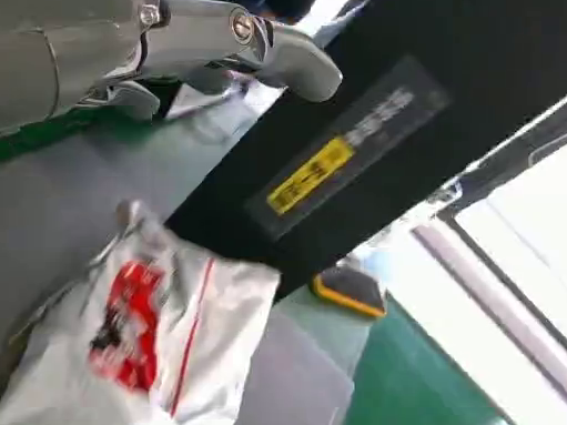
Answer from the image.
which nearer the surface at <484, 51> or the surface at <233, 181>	the surface at <484, 51>
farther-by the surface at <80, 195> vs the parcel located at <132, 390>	16.2 cm
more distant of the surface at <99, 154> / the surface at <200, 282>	the surface at <99, 154>
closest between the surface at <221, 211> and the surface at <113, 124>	the surface at <221, 211>
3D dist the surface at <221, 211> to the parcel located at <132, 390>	19.7 cm
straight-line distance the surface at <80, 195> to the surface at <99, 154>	7.5 cm
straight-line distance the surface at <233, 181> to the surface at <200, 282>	10.9 cm
